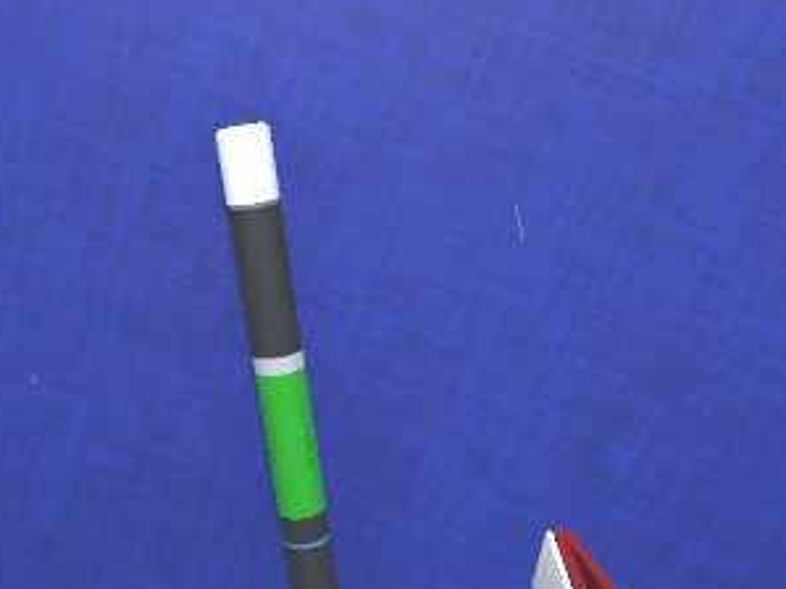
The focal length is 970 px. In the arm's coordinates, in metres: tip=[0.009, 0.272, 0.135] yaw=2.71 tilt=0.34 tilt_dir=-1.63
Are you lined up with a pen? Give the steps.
Pen: at (287, 419)
Where the gripper would land: (280, 402)
Offset right in the picture ≈ 0.002 m
Offset up in the picture ≈ -0.004 m
Picture right, in the arm's axes = (cos(yaw), sin(yaw)) = (cos(2.71), sin(2.71)) = (-0.908, 0.418)
Picture up, in the arm's axes = (-sin(yaw), cos(yaw)) = (-0.418, -0.908)
Move = offset right × picture right + offset up × picture up = 0.002 × (-0.908, 0.418) + (-0.004) × (-0.418, -0.908) = (0.000, 0.004) m
Target = tip + move = (0.009, 0.272) + (0.000, 0.004) = (0.009, 0.276) m
Distance to move = √(0.000² + 0.004²) = 0.004 m
Lined up (within 0.02 m)? 0.004 < 0.02, so yes
